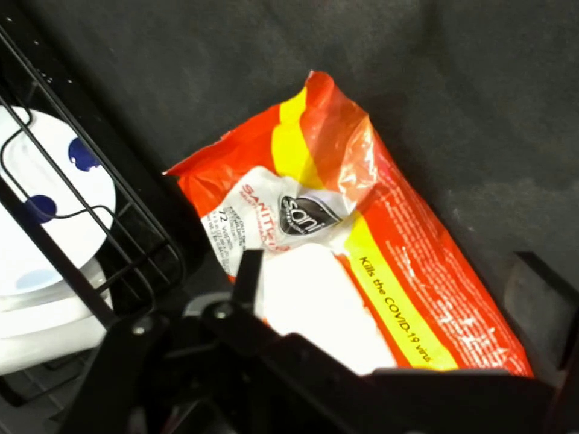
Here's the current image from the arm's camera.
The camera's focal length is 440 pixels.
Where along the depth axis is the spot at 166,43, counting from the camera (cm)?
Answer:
30.8
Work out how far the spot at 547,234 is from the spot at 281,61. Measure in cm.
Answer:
18.0
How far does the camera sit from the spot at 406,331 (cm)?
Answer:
25.0
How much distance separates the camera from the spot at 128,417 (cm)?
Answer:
8.0
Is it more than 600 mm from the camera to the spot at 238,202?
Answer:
no
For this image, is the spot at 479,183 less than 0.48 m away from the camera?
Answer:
yes
